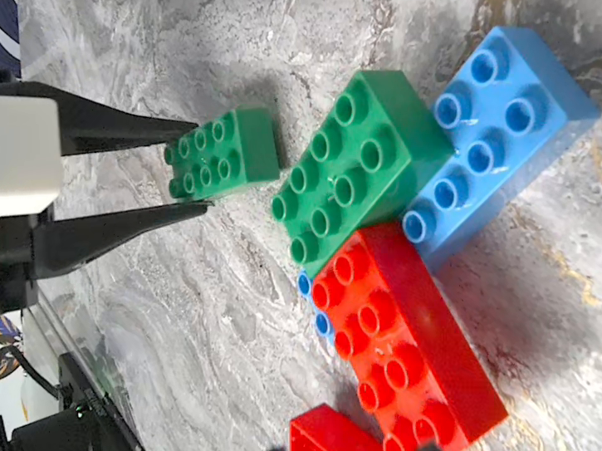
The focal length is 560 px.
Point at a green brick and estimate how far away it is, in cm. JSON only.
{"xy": [352, 168], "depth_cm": 16.9}
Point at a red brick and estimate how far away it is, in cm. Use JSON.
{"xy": [403, 340], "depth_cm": 15.9}
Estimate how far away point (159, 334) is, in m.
0.40
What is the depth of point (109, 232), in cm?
27.1
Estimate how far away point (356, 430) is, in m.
0.23
